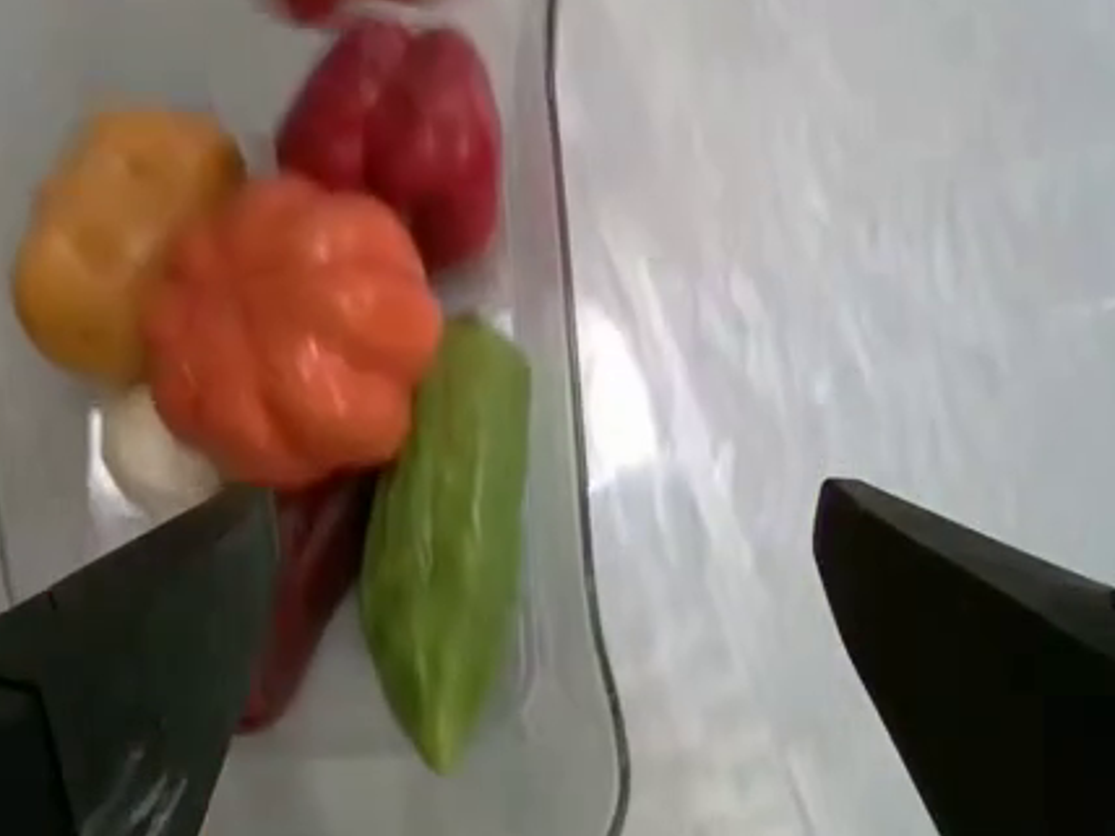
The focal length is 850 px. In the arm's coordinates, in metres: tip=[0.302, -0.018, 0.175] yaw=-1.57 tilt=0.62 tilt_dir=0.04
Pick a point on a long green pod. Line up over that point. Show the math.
Long green pod: pixel (446, 532)
Where the gripper would land: (513, 568)
Error right in the image ≈ -0.020 m
Error up in the image ≈ 0.009 m
Image right, in the arm's axes = (cos(yaw), sin(yaw)) = (cos(-1.57), sin(-1.57)) = (0.001, -1.000)
Image up, in the arm's axes = (-sin(yaw), cos(yaw)) = (1.000, 0.001)
Move = error right · image right + error up · image up = -0.020 · (0.001, -1.000) + 0.009 · (1.000, 0.001) = (0.009, 0.020) m
Goal = tip + move = (0.302, -0.018) + (0.009, 0.020) = (0.311, 0.002) m
Length of the move = √(0.009² + 0.020²) = 0.022 m
Lined up already (within 0.02 m)? 0.022 ≥ 0.02, so no
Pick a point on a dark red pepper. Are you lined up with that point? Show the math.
Dark red pepper: pixel (397, 131)
Where the gripper would land: (513, 568)
Error right in the image ≈ -0.034 m
Error up in the image ≈ 0.123 m
Image right, in the arm's axes = (cos(yaw), sin(yaw)) = (cos(-1.57), sin(-1.57)) = (0.001, -1.000)
Image up, in the arm's axes = (-sin(yaw), cos(yaw)) = (1.000, 0.001)
Move = error right · image right + error up · image up = -0.034 · (0.001, -1.000) + 0.123 · (1.000, 0.001) = (0.123, 0.034) m
Goal = tip + move = (0.302, -0.018) + (0.123, 0.034) = (0.425, 0.016) m
Length of the move = √(0.123² + 0.034²) = 0.128 m
Lined up (within 0.02 m)? 0.128 ≥ 0.02, so no
